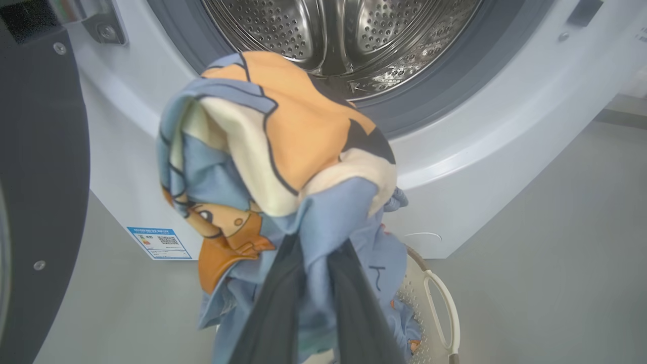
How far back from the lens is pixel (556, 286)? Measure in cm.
51.8
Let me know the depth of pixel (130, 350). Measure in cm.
37.2
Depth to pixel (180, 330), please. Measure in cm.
39.9
